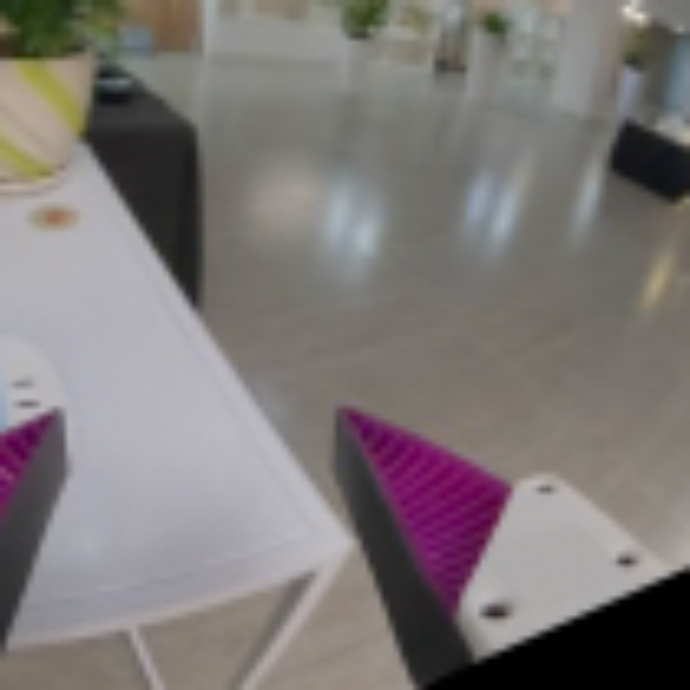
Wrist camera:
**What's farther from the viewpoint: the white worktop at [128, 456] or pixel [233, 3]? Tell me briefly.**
Looking at the white worktop at [128, 456] and pixel [233, 3], the one further back is pixel [233, 3].

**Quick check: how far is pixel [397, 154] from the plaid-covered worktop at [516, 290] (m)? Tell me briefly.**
I can't see the plaid-covered worktop here.

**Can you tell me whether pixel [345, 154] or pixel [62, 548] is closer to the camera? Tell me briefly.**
Looking at pixel [345, 154] and pixel [62, 548], the camera sits closer to pixel [62, 548].

